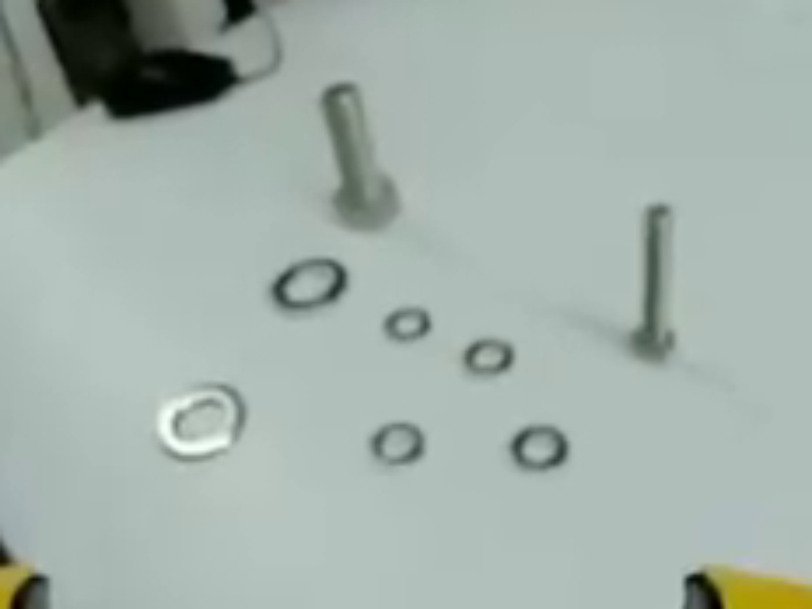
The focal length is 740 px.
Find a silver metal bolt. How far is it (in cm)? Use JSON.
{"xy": [365, 197], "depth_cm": 35.4}
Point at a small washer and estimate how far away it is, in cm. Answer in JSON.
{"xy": [537, 449], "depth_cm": 23.3}
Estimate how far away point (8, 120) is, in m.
2.019
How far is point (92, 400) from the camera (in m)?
0.306
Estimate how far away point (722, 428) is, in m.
0.217
